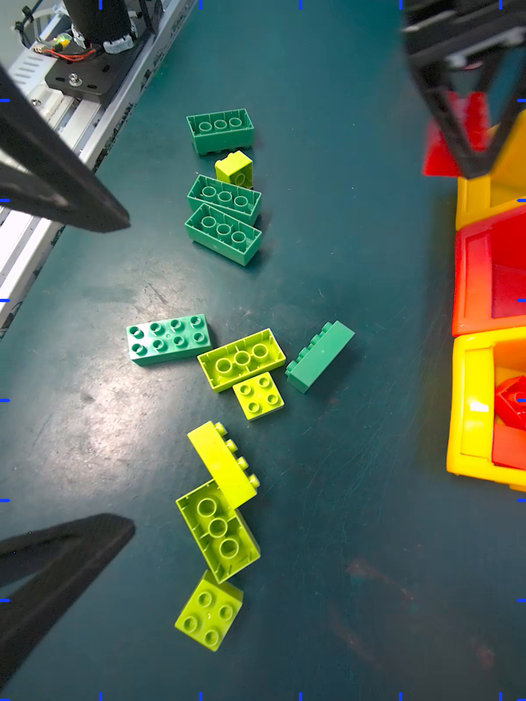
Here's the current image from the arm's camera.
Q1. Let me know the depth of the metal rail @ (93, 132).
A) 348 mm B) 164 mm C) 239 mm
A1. A) 348 mm

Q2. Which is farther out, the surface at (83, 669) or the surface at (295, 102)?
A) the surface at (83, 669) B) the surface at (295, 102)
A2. B) the surface at (295, 102)

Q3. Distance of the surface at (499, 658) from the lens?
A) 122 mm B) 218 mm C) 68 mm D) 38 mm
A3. B) 218 mm

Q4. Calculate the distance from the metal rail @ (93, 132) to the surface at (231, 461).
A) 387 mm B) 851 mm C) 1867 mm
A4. A) 387 mm

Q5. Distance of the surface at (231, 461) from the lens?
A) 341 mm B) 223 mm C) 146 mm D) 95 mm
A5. B) 223 mm

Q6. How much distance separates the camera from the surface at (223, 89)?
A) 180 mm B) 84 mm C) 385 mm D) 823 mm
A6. C) 385 mm

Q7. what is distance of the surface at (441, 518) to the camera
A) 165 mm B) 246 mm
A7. B) 246 mm

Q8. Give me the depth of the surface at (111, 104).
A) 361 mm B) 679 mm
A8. A) 361 mm

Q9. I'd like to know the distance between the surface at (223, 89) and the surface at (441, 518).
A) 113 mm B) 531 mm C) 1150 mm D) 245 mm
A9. B) 531 mm

